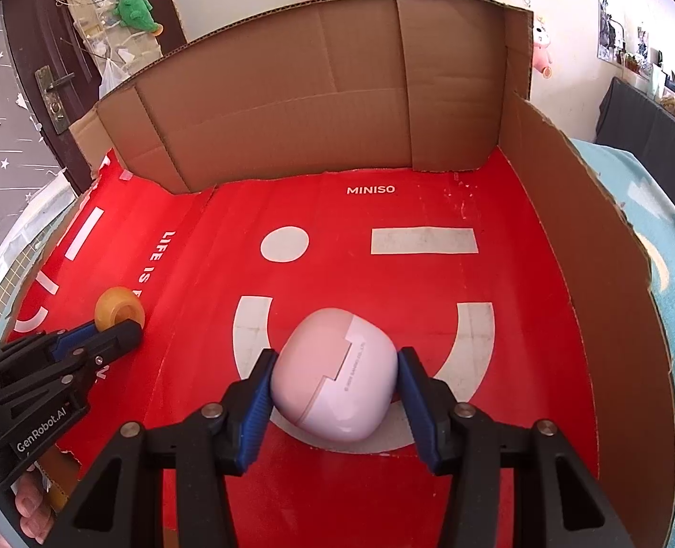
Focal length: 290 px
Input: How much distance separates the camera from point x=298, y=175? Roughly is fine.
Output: 23 cm
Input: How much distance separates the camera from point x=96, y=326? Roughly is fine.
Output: 14 cm
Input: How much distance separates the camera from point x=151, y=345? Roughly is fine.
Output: 15 cm
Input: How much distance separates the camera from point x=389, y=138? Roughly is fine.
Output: 19 cm
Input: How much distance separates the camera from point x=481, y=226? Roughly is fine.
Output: 17 cm
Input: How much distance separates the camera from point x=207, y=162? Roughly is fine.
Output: 23 cm
